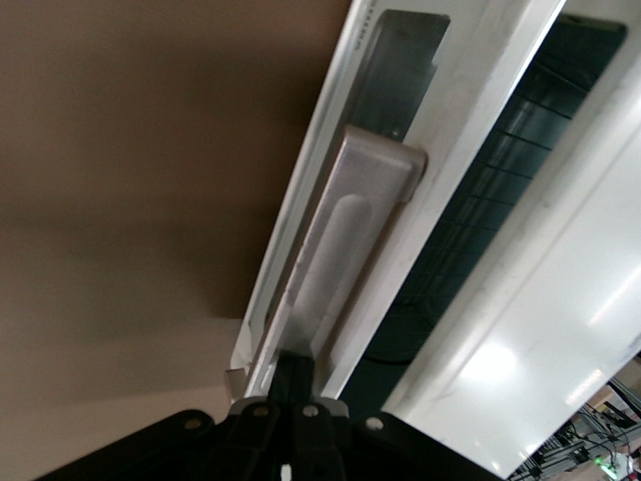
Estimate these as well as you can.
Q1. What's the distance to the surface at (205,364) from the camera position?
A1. 40.3 centimetres

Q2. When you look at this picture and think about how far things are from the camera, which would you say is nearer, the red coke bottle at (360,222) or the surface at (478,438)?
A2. There isn't a red coke bottle in this view.

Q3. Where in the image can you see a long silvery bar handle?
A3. (346,242)

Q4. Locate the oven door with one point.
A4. (471,111)

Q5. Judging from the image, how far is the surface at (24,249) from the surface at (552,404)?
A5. 36.9 centimetres

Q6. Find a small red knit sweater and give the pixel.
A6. There isn't a small red knit sweater in this view.

